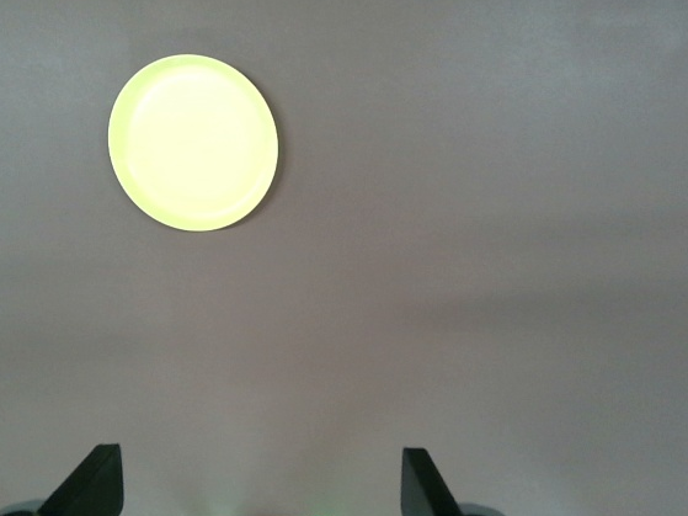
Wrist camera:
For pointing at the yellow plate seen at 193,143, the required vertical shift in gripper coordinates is up.
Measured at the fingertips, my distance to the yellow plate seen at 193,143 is 44.0 centimeters.
